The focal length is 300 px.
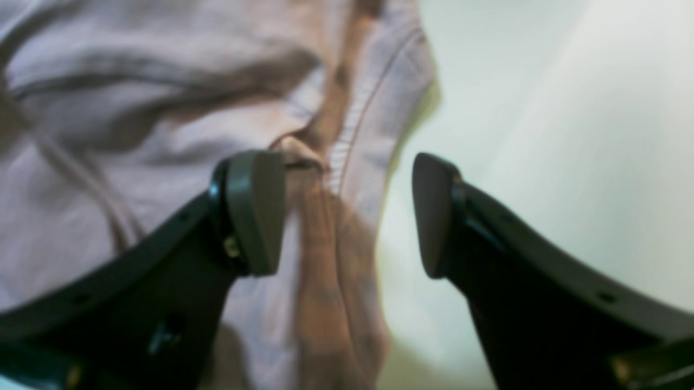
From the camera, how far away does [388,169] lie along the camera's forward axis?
141mm

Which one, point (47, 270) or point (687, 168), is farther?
point (687, 168)

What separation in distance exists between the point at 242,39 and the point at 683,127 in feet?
0.814

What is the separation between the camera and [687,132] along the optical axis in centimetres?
17.5

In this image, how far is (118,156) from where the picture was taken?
0.370ft

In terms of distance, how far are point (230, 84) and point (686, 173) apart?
25.9cm

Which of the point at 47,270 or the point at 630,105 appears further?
the point at 630,105

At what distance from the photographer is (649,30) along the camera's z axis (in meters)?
0.166

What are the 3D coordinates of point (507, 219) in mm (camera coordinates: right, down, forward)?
(40, 6, 74)

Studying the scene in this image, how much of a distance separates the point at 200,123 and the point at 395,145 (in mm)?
82

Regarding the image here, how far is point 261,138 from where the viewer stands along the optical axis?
0.110 meters

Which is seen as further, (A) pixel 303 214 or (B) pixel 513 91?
(B) pixel 513 91

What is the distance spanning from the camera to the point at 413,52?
0.127 m

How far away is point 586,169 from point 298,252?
16.6 centimetres

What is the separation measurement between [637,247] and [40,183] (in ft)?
0.979

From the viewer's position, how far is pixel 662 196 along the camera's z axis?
176 mm

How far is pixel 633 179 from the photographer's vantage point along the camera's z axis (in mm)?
172

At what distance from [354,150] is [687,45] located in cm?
21.3

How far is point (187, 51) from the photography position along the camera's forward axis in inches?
3.81

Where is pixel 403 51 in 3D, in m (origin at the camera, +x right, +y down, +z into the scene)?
(0.024, -0.061, 0.126)

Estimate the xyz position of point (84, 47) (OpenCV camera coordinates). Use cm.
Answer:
(-8.5, -4.8, 9.5)
